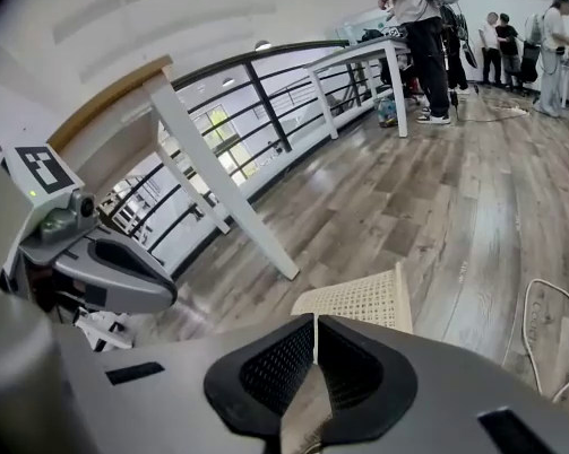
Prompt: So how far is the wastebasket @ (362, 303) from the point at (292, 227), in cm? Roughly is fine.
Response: 64 cm

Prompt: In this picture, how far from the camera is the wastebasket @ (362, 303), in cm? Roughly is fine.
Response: 27 cm

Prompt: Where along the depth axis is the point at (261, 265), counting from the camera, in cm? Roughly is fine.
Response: 80 cm

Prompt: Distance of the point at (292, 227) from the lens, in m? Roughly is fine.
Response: 0.89 m

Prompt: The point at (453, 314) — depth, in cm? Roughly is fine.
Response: 29 cm

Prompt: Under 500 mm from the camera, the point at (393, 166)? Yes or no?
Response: no

